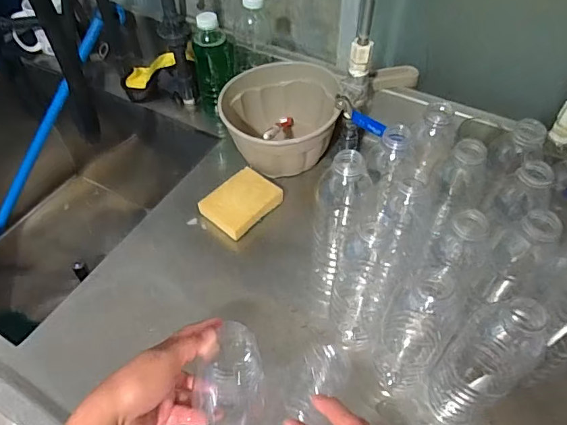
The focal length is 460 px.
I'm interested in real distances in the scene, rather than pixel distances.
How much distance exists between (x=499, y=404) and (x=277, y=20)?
0.714 meters

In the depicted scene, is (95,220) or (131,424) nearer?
(131,424)

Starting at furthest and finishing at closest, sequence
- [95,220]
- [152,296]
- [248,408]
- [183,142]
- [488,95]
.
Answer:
1. [95,220]
2. [183,142]
3. [488,95]
4. [152,296]
5. [248,408]

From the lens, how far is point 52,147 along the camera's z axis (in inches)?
43.38

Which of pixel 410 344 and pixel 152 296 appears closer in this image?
pixel 410 344

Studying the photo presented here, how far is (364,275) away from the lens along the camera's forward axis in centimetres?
54.2

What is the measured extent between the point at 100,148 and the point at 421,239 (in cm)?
92.3

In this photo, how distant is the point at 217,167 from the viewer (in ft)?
3.063

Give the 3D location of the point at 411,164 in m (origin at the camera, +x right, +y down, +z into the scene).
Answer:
(0.144, -0.054, 0.521)

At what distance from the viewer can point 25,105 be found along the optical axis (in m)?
1.015

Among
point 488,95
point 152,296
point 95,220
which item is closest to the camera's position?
point 152,296

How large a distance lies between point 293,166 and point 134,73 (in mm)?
417

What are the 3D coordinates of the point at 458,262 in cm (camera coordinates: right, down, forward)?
(18.8, 5.3, 50.1)

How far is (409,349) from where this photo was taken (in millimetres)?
522

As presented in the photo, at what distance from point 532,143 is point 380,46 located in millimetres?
335

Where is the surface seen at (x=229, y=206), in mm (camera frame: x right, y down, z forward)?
(-75, -9, 643)

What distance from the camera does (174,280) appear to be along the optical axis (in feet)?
1.992

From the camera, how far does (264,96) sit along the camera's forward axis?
760mm

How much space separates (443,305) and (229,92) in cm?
41.7

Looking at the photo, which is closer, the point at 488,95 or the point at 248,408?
the point at 248,408

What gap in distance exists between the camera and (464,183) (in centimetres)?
47.7

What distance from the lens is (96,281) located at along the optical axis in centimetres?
60.8

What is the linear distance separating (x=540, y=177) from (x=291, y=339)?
1.034 ft
